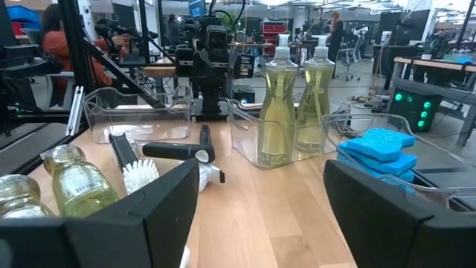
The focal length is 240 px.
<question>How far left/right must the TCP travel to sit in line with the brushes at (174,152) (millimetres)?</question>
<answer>133 mm to the left</answer>
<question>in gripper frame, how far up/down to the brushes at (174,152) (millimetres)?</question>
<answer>138 mm down</answer>
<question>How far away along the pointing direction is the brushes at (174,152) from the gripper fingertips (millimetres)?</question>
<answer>321 mm</answer>
